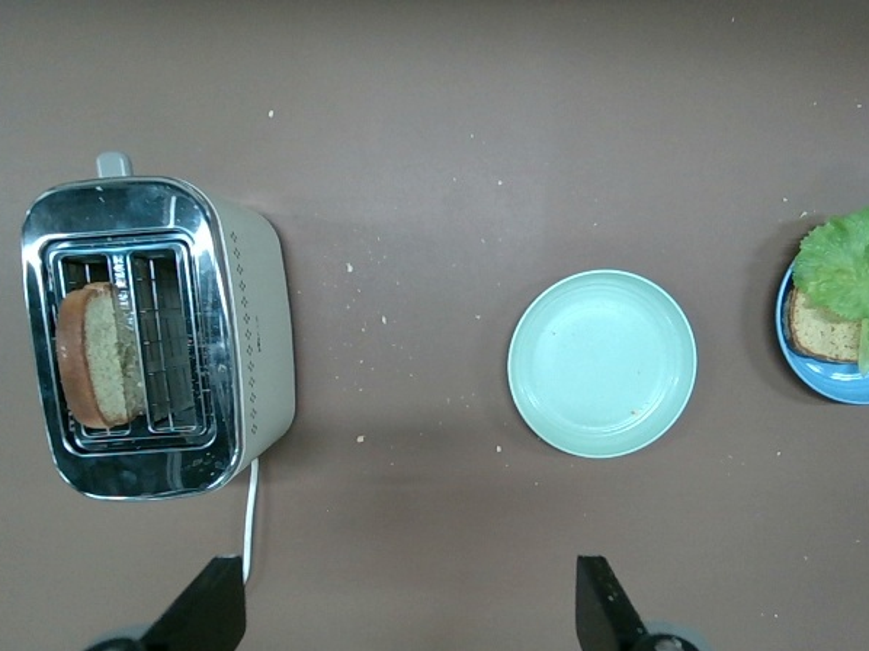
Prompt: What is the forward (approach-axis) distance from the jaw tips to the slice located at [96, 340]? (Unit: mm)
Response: 232

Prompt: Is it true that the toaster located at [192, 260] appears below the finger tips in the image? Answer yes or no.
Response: no

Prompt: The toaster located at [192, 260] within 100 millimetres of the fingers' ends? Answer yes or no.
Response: no

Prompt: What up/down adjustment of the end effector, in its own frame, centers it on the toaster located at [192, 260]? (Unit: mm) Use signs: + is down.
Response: -109

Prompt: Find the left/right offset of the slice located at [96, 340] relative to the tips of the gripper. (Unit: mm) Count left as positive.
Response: +236

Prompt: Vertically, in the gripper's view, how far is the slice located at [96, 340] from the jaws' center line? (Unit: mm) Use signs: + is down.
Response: -52

